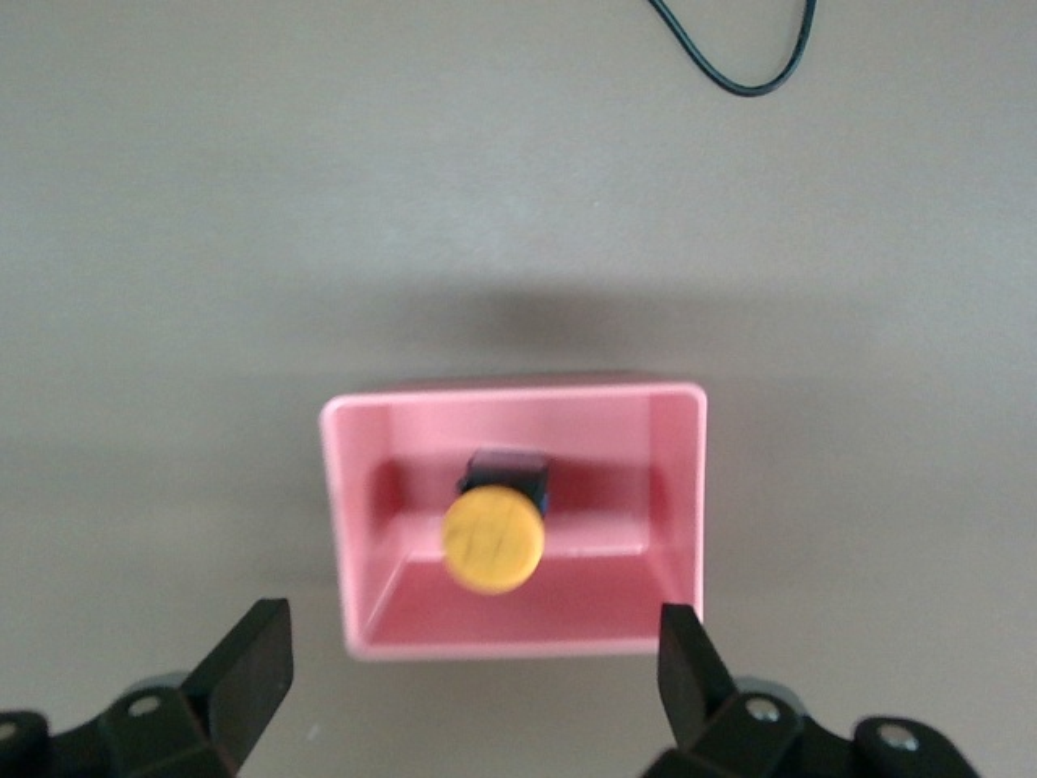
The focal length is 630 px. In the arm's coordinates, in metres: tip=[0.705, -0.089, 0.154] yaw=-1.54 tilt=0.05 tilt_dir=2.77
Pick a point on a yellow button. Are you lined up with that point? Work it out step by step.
Yellow button: pixel (495, 525)
Where the gripper would land: (494, 524)
Error right in the picture ≈ 0.000 m
Error up in the picture ≈ -0.001 m
Picture right, in the arm's axes = (cos(yaw), sin(yaw)) = (cos(-1.54), sin(-1.54)) = (0.031, -1.000)
Picture up, in the arm's axes = (-sin(yaw), cos(yaw)) = (1.000, 0.031)
Move = error right × picture right + error up × picture up = 0.000 × (0.031, -1.000) + (-0.001) × (1.000, 0.031) = (-0.001, 0.000) m
New position = tip + move = (0.705, -0.089) + (-0.001, 0.000) = (0.704, -0.089) m
Length of the move = √((-0.001)² + 0.000²) = 0.001 m
Lined up (within 0.02 m)? 0.001 < 0.02, so yes
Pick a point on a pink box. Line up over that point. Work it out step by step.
Pink box: pixel (624, 444)
Where the gripper would land: (494, 524)
Error right in the picture ≈ 0.059 m
Error up in the picture ≈ 0.009 m
Picture right, in the arm's axes = (cos(yaw), sin(yaw)) = (cos(-1.54), sin(-1.54)) = (0.031, -1.000)
Picture up, in the arm's axes = (-sin(yaw), cos(yaw)) = (1.000, 0.031)
Move = error right × picture right + error up × picture up = 0.059 × (0.031, -1.000) + 0.009 × (1.000, 0.031) = (0.011, -0.059) m
New position = tip + move = (0.705, -0.089) + (0.011, -0.059) = (0.716, -0.148) m
Length of the move = √(0.011² + (-0.059)²) = 0.060 m
Lined up already (within 0.02 m)? 0.060 ≥ 0.02, so no
